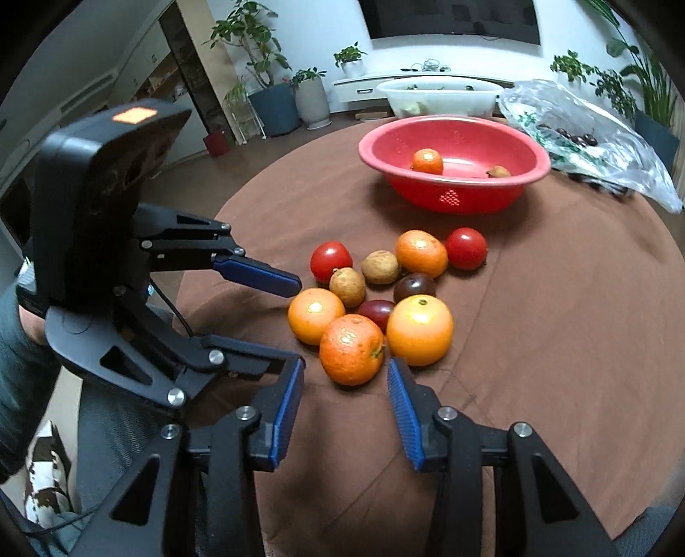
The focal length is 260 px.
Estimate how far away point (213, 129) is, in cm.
245.2
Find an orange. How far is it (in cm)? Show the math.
Pixel: (419, 329)
Edges: (413, 365), (426, 295)
Size in the image = √((426 - 413)² + (365 - 295)²) = 71 px
Real size ≈ 3.8 cm
Depth = focal length × real size / size in the image = 260 × 3.8 / 71 = 13.9 cm
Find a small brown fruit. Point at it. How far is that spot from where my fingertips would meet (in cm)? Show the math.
Where the fingertips would meet: pixel (345, 369), depth ≈ 12.9 cm
Small brown fruit: pixel (379, 268), depth ≈ 17.7 cm
Ahead = object depth - fingertip depth = 17.7 - 12.9 = 4.8 cm
Right of the fingertips ≈ 2.3 cm
Down from the fingertips ≈ -5.7 cm
Straight-line distance = √(ahead² + right² + down²) = √(4.8² + 2.3² + (-5.7)²) = 7.8 cm
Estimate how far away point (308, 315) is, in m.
0.154
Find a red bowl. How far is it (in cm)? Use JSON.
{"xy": [472, 145], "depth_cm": 25.8}
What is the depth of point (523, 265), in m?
0.169
